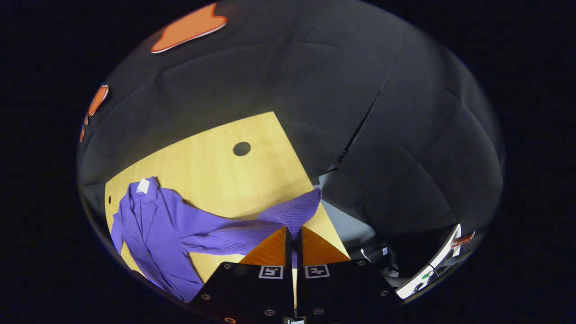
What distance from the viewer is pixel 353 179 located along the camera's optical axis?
82.7 cm

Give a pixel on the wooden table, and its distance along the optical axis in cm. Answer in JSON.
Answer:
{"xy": [211, 167], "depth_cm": 37.2}

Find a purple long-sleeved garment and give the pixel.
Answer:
(153, 225)

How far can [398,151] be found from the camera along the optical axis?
19.87 inches

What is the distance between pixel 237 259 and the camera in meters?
0.25

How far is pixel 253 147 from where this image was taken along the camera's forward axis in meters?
0.41

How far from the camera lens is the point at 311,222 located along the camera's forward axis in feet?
1.01

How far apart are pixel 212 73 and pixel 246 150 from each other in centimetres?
26.6

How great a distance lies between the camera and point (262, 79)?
0.32m

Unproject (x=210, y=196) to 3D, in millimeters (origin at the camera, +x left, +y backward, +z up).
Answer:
(203, -327, -88)

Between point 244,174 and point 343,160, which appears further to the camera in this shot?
point 343,160

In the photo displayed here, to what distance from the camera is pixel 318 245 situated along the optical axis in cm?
10.1

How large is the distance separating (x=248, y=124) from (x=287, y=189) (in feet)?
0.94

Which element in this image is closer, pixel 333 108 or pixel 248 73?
pixel 248 73

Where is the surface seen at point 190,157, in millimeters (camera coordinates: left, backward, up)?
(319, -387, 34)

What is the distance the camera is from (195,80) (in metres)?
0.23

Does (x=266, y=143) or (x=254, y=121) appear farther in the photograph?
(x=254, y=121)

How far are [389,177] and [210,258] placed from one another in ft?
2.63

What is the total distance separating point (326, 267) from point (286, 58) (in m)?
0.42
